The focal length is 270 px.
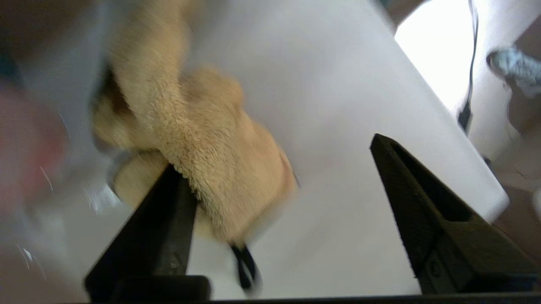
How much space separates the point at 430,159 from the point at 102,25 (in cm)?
30.6

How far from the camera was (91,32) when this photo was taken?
0.193 metres

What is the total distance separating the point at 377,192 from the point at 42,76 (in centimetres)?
29.3

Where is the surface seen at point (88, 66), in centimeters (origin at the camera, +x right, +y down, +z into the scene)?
(-13.4, -6.3, 19.6)

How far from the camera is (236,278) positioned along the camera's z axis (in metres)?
0.249

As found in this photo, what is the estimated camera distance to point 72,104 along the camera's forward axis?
0.649 ft

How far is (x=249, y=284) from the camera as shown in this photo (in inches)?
9.82

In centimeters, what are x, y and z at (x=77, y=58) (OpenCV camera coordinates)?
(-14.0, -6.8, 19.4)

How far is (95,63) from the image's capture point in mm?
196

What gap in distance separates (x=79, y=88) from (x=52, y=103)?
0.074 ft

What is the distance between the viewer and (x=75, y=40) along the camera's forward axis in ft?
0.634

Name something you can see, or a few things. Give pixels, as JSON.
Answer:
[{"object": "towel", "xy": [199, 143]}]

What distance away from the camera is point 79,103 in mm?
198

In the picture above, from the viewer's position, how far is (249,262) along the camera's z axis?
0.246 metres
